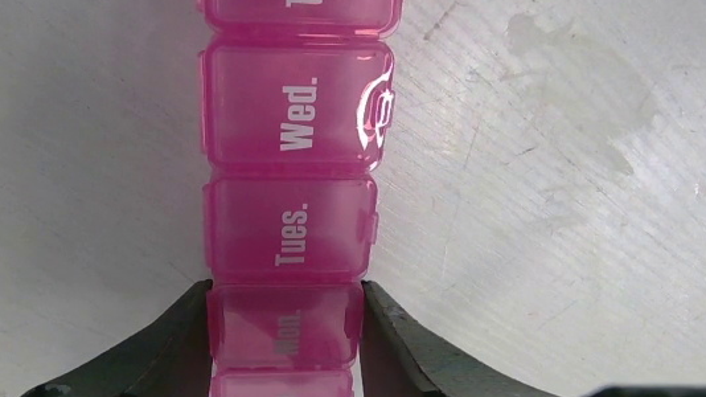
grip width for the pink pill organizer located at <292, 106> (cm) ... 2.7
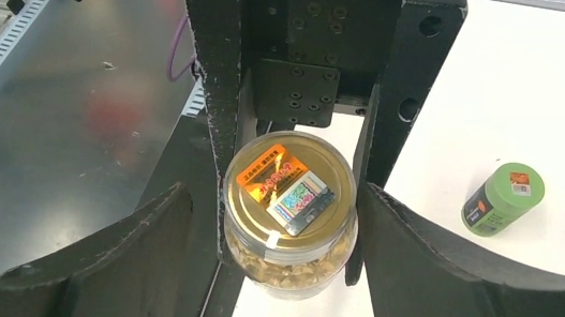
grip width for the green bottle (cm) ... 4.6
